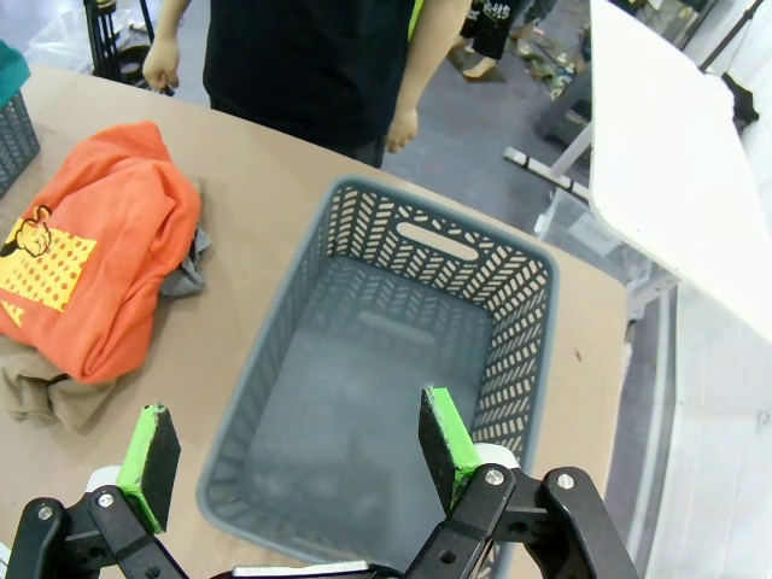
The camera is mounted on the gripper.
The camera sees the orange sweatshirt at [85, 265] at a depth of thirteen inches.
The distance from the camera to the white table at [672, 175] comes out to twenty-nine inches.
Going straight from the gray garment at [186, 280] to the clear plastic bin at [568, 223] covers sixty-two inches.
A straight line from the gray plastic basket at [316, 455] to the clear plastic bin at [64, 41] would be ninety-nine inches long.
